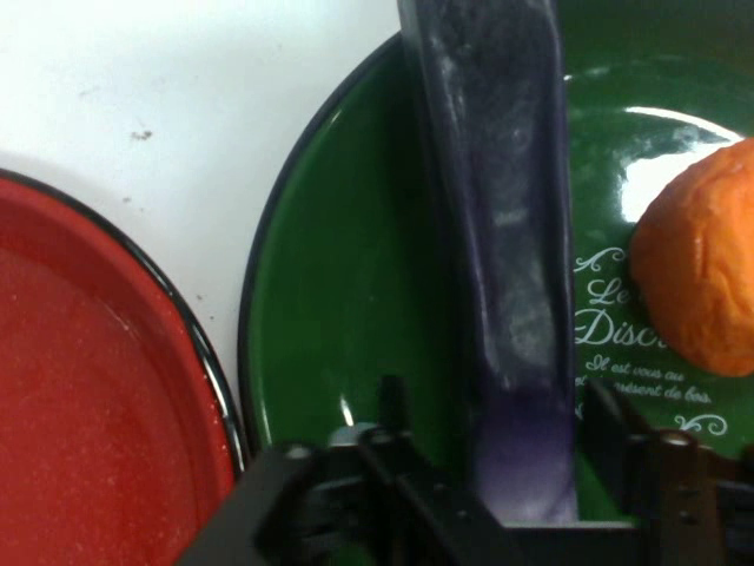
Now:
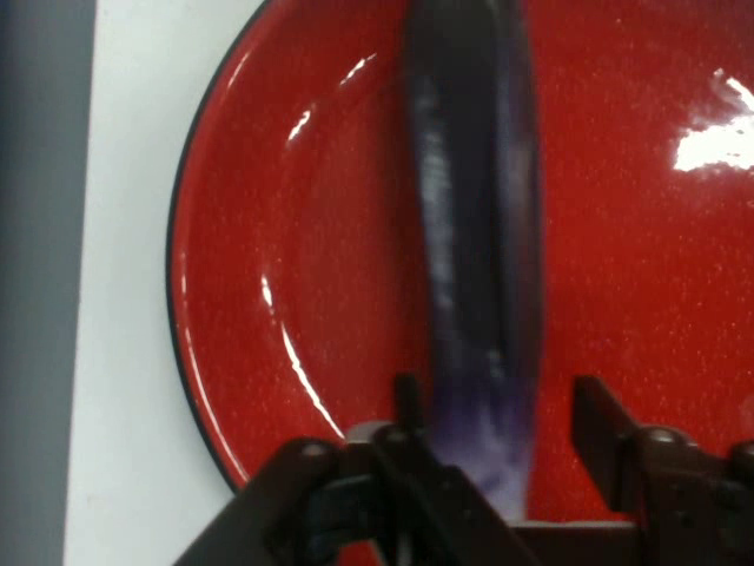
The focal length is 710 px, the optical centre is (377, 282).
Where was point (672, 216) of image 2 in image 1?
[47, 502]
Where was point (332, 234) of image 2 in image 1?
out of view
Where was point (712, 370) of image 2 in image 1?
out of view
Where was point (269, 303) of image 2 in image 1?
out of view
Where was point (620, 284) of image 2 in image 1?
out of view
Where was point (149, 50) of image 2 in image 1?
out of view
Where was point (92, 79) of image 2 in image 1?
out of view
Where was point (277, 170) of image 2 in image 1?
out of view
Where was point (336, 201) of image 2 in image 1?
out of view
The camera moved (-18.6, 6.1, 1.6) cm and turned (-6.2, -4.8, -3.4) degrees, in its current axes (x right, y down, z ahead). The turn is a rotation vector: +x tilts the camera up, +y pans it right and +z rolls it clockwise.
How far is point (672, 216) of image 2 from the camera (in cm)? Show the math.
Match in image 1: (47, 502)
Lens distortion: small
Without the rotation = (47, 502) rotated by (6.2, 4.8, 3.4) degrees = (115, 397)
Parallax in x = 115 - 672 = -557 px
Pixels from centre = 115 - 377 = -262 px
Depth = (focal length * move right - pixels from centre * move ahead) / parallax = (710 * (-18.6) - (-262) * 1.6) / (-557) = (-13206 - (-419.2)) / (-557) = -12786.8 / (-557) = 23.0 cm
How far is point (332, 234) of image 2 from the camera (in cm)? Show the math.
Match in image 1: out of view, so can't triangulate
Depth ~ 25.4 cm
